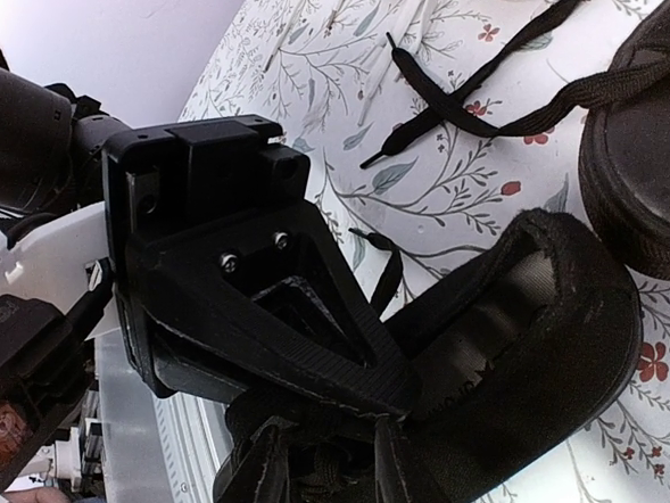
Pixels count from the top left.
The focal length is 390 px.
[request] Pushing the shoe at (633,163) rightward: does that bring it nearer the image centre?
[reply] no
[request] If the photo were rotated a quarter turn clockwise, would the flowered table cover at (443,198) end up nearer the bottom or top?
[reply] bottom
